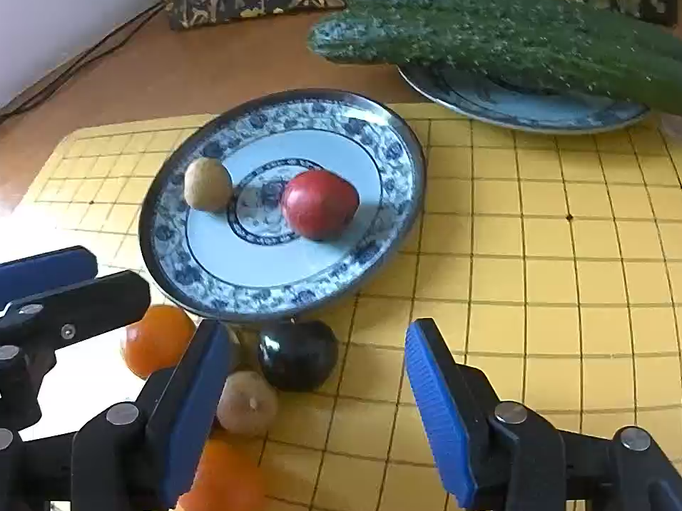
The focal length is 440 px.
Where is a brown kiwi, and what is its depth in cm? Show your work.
Position in the image: (208, 184)
Opposite edges: (208, 157), (208, 212)
Size in the image = 212 - 157 = 55 px
Physical size: about 2.8 cm
Distance = focal length * physical size / size in the image = 440 * 2.8 / 55 = 22.4 cm
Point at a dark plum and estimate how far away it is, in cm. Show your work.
Position in the image: (299, 354)
Opposite edges: (257, 355), (338, 355)
Size in the image = 338 - 257 = 81 px
Physical size: about 3.0 cm
Distance = focal length * physical size / size in the image = 440 * 3.0 / 81 = 16.3 cm
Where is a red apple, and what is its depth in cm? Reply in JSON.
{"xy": [320, 205], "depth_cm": 18.5}
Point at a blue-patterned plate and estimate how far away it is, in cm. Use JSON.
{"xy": [276, 286], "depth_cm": 19.2}
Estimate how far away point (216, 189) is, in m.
0.218
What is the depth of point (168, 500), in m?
0.061
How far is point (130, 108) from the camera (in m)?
0.344
